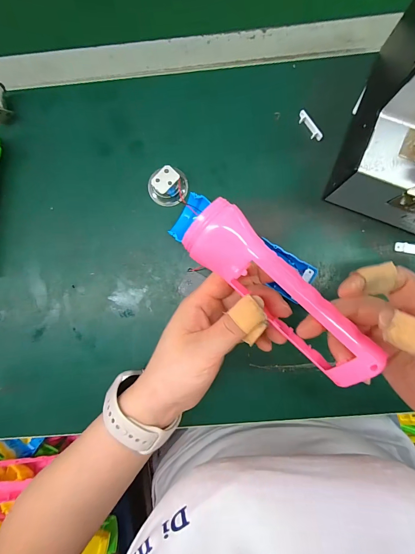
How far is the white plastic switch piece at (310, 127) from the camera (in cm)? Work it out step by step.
Edge pixels: (299, 112), (320, 141)
Actual span ≈ 3.9 cm
Span in pixels = √((320 − 299)² + (141 − 112)²) = 36 px
Focal length ≈ 290 px
Depth = focal length × actual span ÷ span in pixels = 290 × 3.9 ÷ 36 = 31.4 cm
